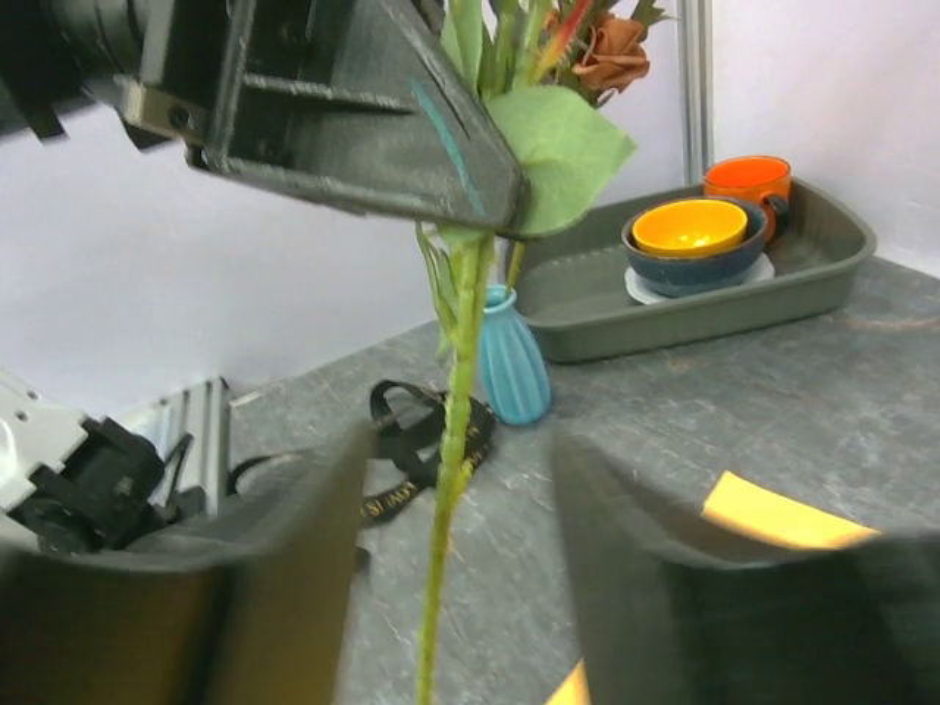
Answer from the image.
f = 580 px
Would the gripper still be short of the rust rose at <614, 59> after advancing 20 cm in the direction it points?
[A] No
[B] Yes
B
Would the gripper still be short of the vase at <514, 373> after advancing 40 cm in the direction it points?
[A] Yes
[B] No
B
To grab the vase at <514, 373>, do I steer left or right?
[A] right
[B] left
A
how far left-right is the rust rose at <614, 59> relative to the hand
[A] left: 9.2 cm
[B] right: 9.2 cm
B
